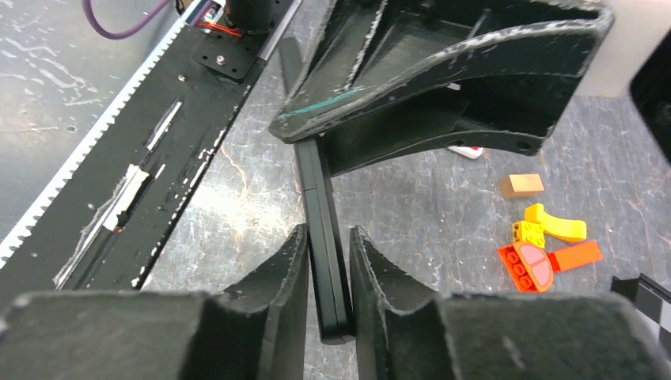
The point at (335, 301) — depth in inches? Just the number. 5
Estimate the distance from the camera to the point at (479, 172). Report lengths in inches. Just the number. 19
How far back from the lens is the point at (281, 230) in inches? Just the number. 15
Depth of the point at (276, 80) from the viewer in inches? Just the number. 18
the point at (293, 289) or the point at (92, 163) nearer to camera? point at (293, 289)
